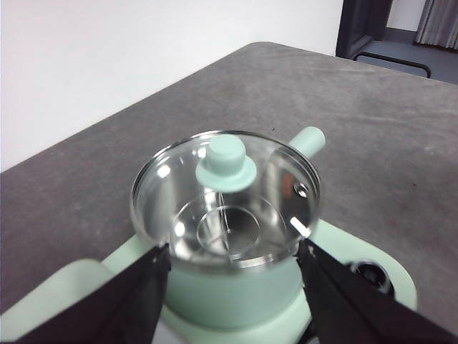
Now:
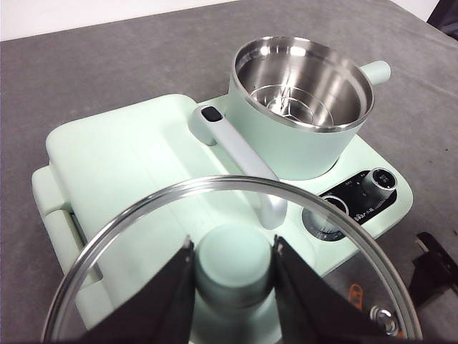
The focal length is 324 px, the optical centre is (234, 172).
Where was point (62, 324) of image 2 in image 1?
moved
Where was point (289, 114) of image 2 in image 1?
[227, 229]
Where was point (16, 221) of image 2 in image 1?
out of view
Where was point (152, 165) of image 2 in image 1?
out of view
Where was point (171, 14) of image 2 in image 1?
[74, 138]
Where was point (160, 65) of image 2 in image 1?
[69, 205]
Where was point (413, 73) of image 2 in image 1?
[345, 112]
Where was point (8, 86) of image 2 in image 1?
out of view
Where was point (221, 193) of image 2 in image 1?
out of view
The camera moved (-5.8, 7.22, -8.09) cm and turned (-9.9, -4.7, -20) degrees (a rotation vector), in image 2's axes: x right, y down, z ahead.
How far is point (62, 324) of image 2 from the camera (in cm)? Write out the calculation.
Same point in image 1: it moved, so can't triangulate
Depth by eye ≈ 14.0 cm
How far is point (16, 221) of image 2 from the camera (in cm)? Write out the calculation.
Same point in image 1: out of view, so can't triangulate
Depth by eye ≈ 34.9 cm
